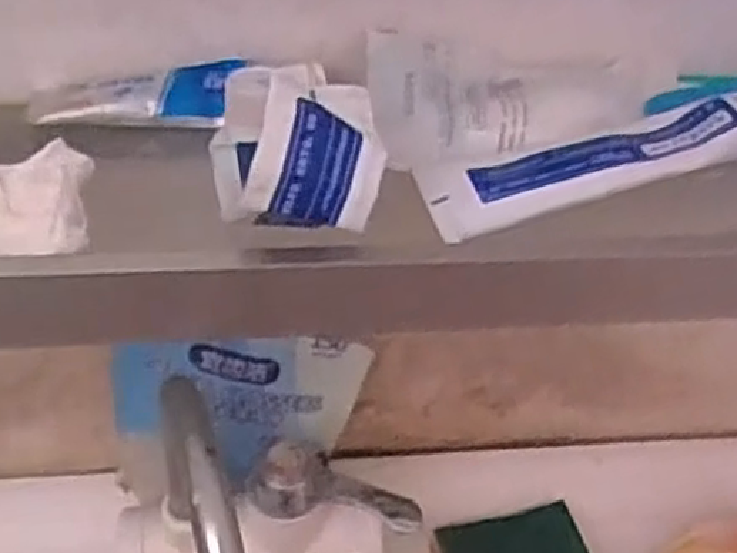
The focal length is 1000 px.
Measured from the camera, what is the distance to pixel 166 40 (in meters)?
0.448

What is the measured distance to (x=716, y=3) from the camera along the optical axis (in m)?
0.475

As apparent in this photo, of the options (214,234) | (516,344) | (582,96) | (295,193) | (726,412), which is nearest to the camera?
(295,193)

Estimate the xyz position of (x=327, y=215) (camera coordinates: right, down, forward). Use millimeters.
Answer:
(-15, -22, 367)

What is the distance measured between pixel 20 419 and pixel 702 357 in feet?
1.467

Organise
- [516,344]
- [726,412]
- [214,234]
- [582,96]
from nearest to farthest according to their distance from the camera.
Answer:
[214,234] → [582,96] → [516,344] → [726,412]

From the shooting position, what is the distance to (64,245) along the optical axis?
0.387 meters

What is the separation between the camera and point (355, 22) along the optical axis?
451mm

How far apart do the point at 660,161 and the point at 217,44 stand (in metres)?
0.202

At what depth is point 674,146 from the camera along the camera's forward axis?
429 millimetres

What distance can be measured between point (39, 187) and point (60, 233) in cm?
2.6

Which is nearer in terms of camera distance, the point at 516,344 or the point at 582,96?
the point at 582,96

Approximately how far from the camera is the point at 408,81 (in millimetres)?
444

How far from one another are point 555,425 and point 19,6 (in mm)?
441

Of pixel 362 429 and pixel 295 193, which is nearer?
pixel 295 193

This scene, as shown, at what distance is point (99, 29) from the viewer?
1.447ft

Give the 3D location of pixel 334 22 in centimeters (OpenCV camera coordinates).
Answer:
(-1.5, -11.5, 45.0)

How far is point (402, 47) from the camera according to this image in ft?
1.475

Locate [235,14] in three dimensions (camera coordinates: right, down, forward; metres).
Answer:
(-0.059, -0.116, 0.443)

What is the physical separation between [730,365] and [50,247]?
490 millimetres

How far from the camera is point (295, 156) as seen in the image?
359mm

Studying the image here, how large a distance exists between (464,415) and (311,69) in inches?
11.94

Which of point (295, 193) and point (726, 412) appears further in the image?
point (726, 412)
